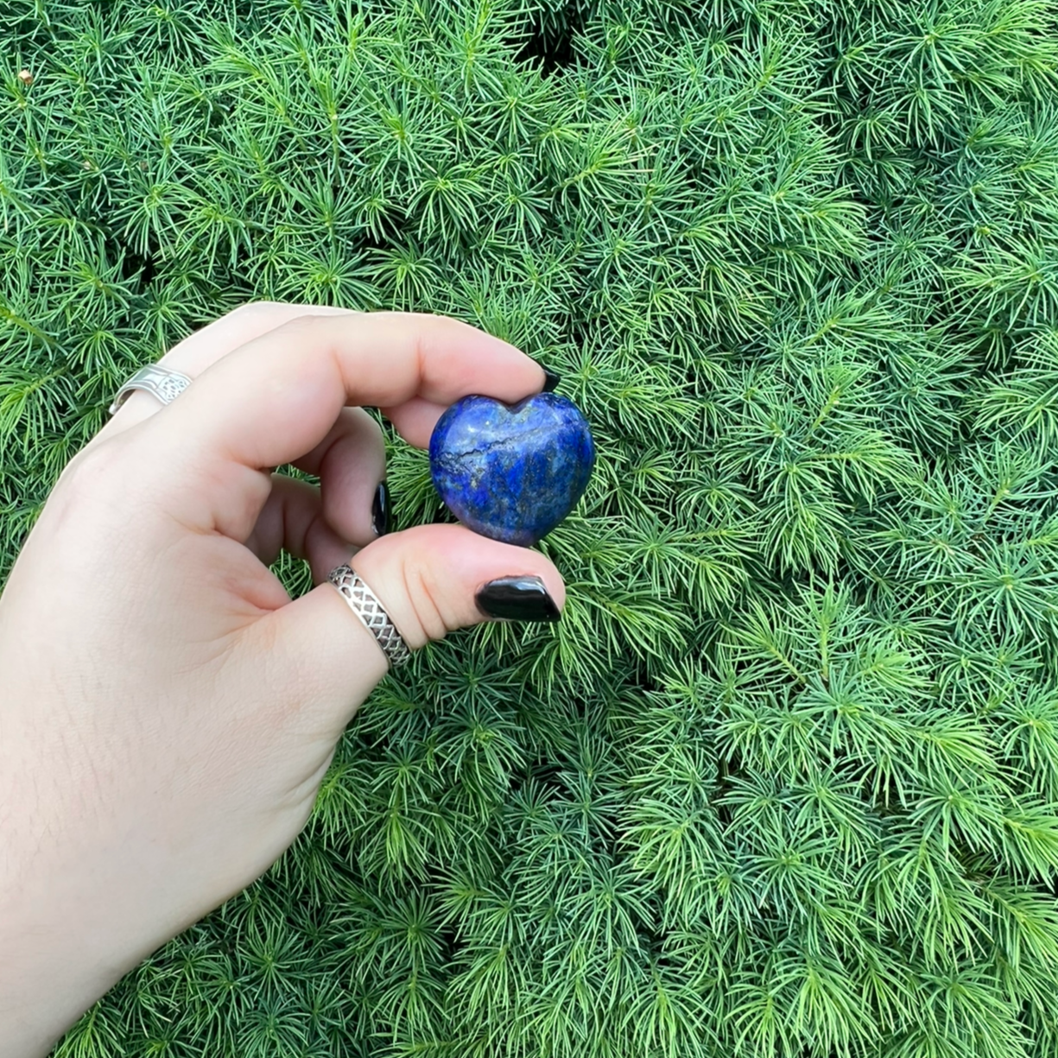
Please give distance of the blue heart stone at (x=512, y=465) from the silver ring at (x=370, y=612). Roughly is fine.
38 mm
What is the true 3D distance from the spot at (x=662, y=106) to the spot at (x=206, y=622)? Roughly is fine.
167 mm
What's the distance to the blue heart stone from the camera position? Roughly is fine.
237 mm
